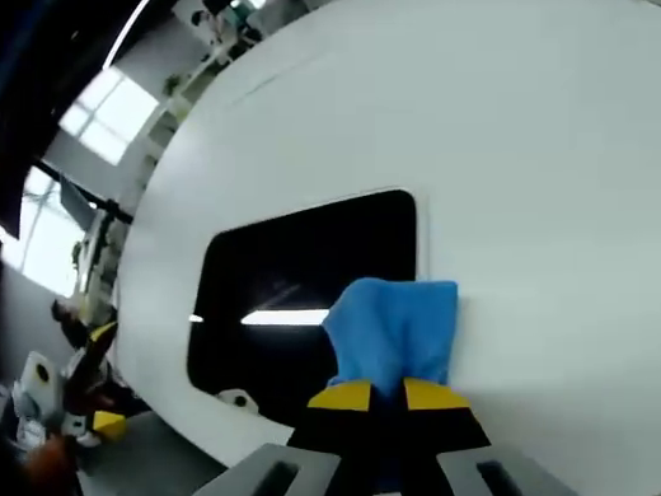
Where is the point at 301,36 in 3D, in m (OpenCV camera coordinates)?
(-0.101, -0.549, 0.536)

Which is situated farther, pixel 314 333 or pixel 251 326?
pixel 251 326

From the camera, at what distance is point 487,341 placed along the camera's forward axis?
0.362 feet

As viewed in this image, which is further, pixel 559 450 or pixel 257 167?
pixel 257 167

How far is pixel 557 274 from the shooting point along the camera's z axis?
10.0 cm

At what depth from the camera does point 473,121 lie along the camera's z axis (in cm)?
16.4

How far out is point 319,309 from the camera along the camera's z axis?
0.545 ft

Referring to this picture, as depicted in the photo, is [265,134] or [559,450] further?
[265,134]

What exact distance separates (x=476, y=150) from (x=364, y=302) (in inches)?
5.03

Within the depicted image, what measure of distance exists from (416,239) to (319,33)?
0.583 meters

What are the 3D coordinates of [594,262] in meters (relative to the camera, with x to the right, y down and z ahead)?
(0.136, 0.006, 0.089)

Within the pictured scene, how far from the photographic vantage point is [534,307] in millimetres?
102

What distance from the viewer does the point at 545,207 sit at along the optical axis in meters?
0.115

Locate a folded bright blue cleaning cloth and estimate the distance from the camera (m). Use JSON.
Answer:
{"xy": [394, 331], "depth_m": 0.108}

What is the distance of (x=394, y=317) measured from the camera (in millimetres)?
111

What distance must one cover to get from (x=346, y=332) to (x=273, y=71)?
1.802 feet

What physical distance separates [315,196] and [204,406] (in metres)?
0.223

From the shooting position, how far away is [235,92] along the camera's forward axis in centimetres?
55.9

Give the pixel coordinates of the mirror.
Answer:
(296, 275)
